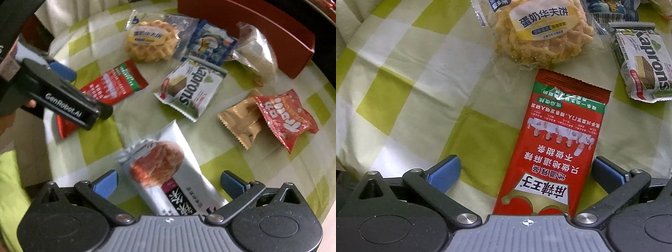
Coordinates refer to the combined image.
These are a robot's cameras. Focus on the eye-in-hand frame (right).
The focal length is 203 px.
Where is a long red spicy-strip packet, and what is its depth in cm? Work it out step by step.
Pixel: (552, 143)
Opposite edges: (517, 140), (590, 164)
Apparent span = √((590 - 517)² + (164 - 140)²) = 77 px
Real span ≈ 5.6 cm
Distance = focal length · real span / apparent span = 203 · 5.6 / 77 = 14.8 cm
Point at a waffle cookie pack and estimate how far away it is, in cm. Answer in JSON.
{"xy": [539, 21], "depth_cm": 14.5}
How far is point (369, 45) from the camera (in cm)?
17.7
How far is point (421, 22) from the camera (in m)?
0.186
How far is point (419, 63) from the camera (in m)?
0.169
